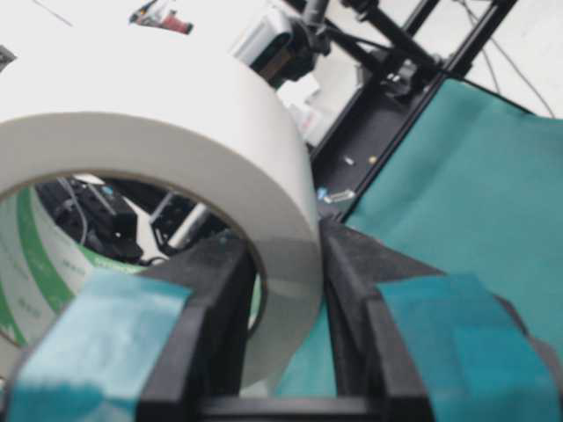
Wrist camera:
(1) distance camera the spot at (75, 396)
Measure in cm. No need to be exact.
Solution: about 6 cm
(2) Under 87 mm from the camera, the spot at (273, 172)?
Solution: no
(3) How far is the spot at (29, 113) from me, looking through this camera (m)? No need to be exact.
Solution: about 0.10 m
